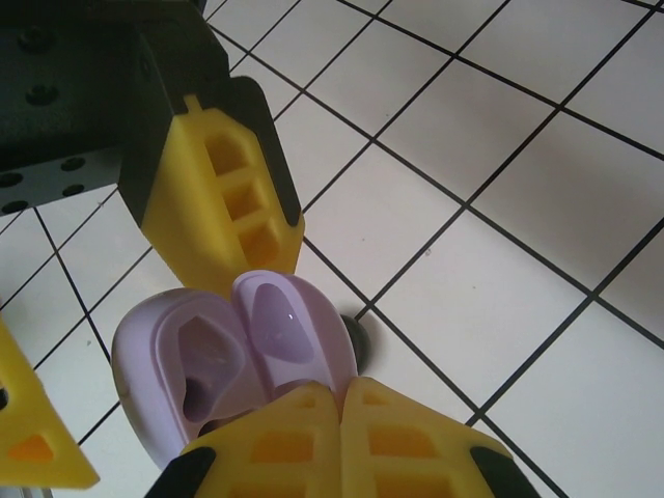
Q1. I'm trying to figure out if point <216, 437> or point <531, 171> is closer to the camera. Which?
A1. Point <216, 437>

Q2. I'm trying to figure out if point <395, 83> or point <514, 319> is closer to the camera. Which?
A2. Point <514, 319>

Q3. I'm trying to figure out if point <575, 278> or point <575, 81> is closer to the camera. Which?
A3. Point <575, 278>

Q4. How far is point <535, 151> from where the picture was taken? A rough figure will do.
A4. 29 cm

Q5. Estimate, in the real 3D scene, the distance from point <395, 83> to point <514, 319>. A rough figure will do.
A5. 22 cm

